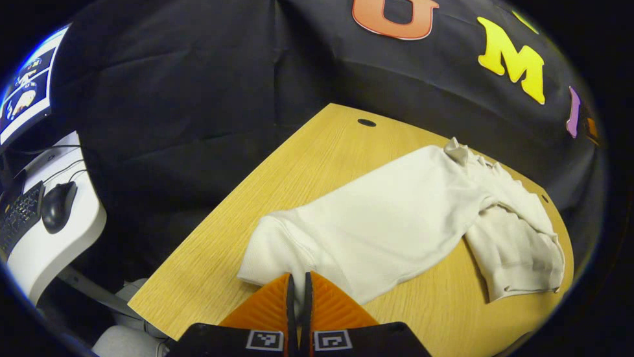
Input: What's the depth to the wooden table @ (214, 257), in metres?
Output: I'd say 0.155 metres.
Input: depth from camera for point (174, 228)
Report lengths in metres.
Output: 0.688 metres, roughly.
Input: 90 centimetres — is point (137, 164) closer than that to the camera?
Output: yes
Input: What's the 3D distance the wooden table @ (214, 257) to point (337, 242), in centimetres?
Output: roughly 11.5 centimetres
